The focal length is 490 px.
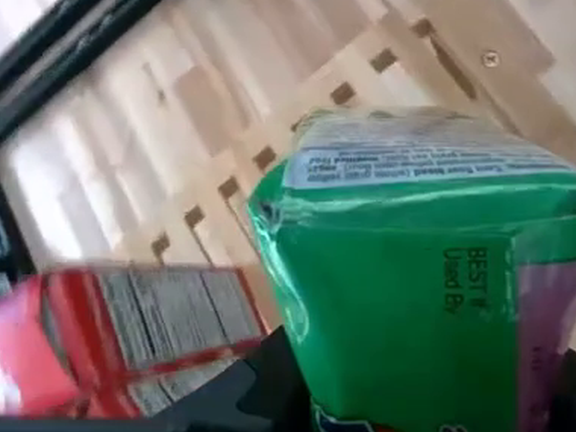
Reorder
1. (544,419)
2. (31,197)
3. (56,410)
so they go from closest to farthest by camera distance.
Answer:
(544,419)
(56,410)
(31,197)

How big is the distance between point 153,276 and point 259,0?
0.374 metres

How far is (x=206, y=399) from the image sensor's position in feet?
0.205

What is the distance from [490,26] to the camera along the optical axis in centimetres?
22.7

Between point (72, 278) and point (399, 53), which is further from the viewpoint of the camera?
point (399, 53)

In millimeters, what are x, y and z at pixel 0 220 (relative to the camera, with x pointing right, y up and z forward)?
(-314, -6, 593)

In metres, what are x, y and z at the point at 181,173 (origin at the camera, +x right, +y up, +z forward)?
(-0.103, 0.041, 0.510)

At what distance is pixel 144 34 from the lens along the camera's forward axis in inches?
21.85

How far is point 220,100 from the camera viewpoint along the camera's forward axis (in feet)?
1.638

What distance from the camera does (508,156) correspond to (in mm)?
62

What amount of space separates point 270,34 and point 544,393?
0.473 m

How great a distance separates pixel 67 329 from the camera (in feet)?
0.522

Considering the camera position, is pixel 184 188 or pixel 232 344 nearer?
pixel 232 344

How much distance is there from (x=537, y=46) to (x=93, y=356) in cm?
38.4

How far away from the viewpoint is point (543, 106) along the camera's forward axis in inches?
8.28

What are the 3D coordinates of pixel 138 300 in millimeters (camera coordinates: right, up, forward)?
(-54, -31, 189)

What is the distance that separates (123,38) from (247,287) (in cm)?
40.7

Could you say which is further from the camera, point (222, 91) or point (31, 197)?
point (31, 197)

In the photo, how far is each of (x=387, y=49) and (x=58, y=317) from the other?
0.190 metres

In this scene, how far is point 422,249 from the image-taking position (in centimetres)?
5.3

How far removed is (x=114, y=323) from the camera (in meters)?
0.173

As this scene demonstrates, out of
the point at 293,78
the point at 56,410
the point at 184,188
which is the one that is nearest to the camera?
the point at 56,410

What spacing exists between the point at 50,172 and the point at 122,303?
1.517 feet
